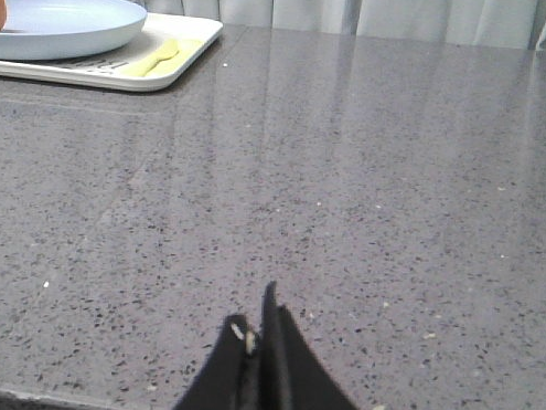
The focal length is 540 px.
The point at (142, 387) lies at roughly 19.0 centimetres from the camera.
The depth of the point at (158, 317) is 22.0 centimetres.
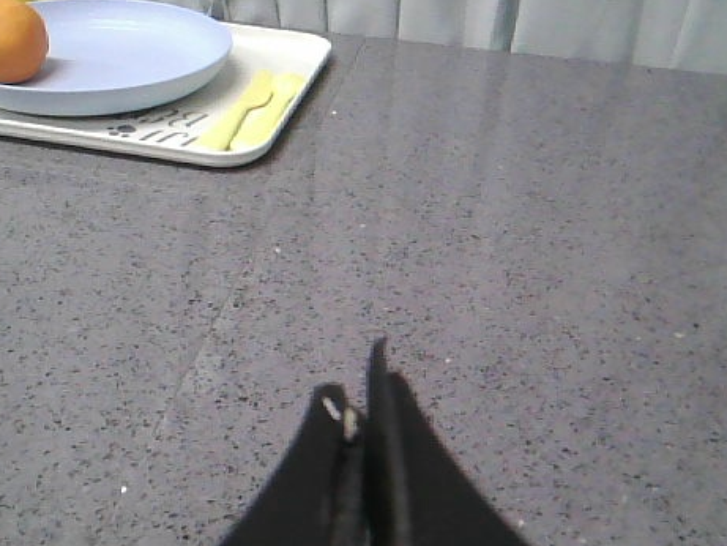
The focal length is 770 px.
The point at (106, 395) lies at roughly 33.2 centimetres from the camera.
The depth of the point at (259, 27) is 70.8 centimetres.
